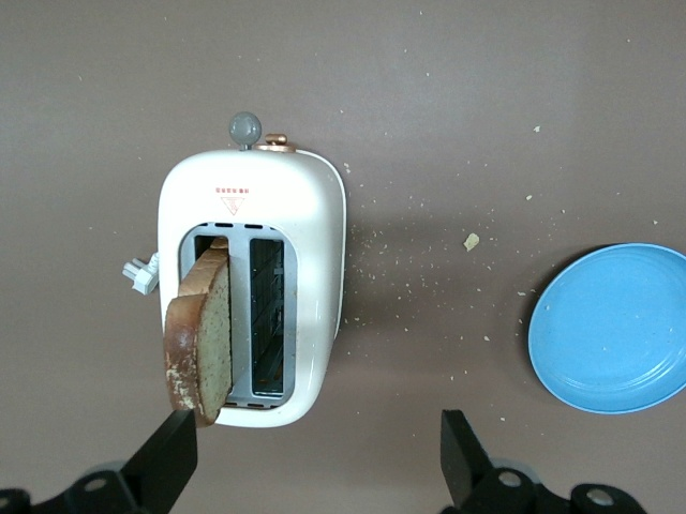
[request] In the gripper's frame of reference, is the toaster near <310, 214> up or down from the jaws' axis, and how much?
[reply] up: 8.4 centimeters
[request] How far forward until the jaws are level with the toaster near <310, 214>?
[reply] roughly 13.9 centimeters
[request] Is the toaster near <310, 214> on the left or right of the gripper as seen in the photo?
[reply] left
